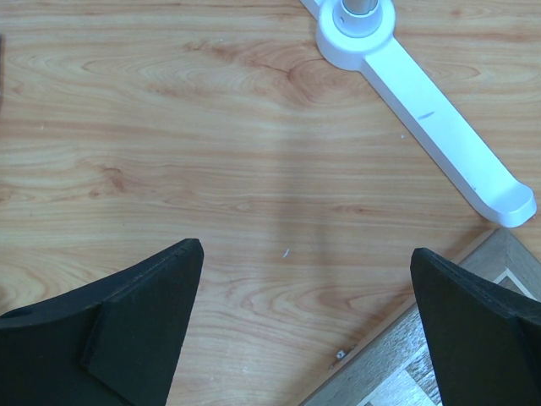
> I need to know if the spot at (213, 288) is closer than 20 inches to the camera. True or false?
true
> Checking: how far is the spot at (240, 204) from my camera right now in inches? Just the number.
11.0
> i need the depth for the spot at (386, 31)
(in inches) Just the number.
10.1
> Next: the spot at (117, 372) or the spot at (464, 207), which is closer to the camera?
spot at (117, 372)
